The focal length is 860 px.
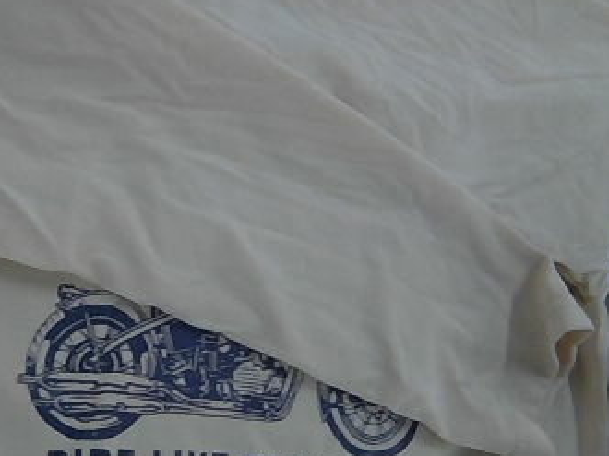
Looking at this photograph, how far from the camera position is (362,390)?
14.39 inches

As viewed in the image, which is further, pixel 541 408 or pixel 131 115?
pixel 541 408

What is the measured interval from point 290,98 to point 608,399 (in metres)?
0.223

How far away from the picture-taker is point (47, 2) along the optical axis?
0.315 meters

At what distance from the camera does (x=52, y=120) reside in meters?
0.311

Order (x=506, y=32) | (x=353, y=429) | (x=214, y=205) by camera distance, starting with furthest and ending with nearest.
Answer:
(x=506, y=32) > (x=353, y=429) > (x=214, y=205)

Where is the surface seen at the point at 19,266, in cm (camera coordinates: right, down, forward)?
(-10.2, 1.4, 29.9)

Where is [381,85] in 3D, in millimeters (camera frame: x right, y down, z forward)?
(33, -63, 390)

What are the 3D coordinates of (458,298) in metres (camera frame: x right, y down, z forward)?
(0.069, 0.032, 0.400)

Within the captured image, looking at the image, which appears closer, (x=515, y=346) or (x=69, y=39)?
(x=69, y=39)

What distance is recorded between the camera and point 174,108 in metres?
0.337

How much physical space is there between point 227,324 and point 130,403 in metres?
0.050

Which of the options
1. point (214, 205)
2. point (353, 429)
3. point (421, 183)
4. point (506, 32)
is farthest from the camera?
point (506, 32)

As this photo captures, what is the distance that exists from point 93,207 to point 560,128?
247mm

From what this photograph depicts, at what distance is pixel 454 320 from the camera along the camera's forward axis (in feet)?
1.300

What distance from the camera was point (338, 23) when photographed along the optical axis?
0.387 metres

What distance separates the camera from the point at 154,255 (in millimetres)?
323

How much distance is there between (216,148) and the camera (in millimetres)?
345

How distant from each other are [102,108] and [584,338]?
25.5cm

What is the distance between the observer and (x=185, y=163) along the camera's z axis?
337mm

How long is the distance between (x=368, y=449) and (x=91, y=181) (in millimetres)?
162

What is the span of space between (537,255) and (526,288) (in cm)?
1.6

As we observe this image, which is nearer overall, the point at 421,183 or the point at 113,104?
the point at 113,104
